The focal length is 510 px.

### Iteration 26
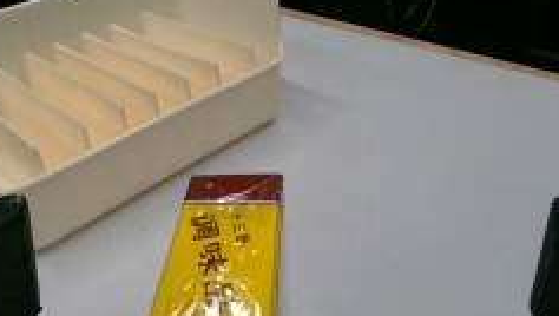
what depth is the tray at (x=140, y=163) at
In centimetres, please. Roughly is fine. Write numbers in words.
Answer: twenty-nine centimetres

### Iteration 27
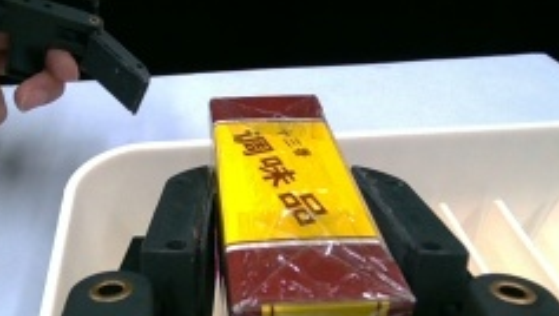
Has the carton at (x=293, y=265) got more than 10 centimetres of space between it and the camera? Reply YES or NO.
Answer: NO
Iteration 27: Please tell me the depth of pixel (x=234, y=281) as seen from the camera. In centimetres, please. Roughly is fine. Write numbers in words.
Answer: seven centimetres
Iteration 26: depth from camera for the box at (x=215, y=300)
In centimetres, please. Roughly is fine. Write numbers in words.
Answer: nine centimetres
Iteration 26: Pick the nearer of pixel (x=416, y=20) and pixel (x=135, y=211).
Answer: pixel (x=135, y=211)
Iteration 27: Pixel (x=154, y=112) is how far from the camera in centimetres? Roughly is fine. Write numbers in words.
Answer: thirty-six centimetres
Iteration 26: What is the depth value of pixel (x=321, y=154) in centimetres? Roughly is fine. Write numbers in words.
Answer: thirty-four centimetres
